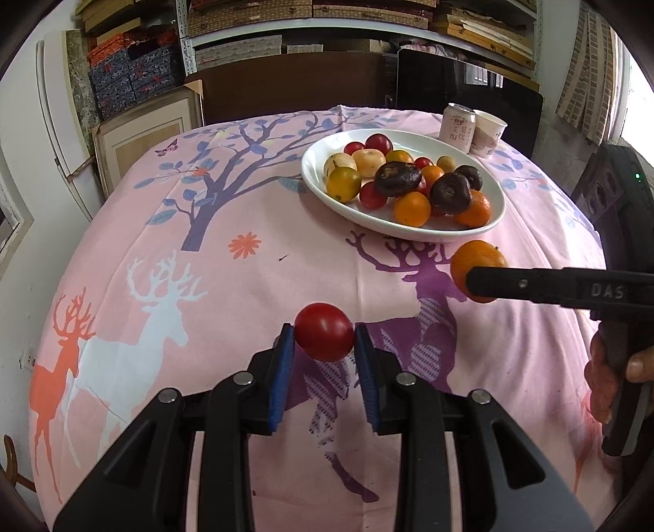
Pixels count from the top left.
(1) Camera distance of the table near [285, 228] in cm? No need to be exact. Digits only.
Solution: 25
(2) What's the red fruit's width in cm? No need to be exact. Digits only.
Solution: 3
